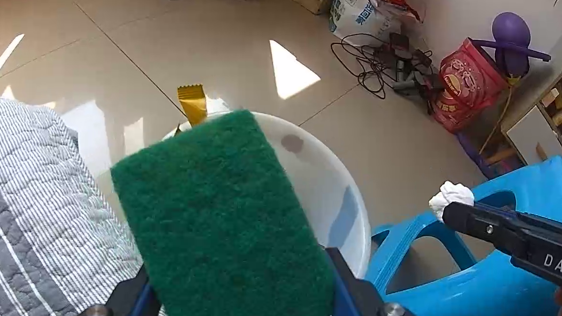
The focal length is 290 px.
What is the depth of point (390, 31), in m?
1.004
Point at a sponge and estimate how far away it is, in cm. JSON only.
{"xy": [223, 238], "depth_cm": 9.6}
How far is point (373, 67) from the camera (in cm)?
103.6
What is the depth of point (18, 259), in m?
0.170
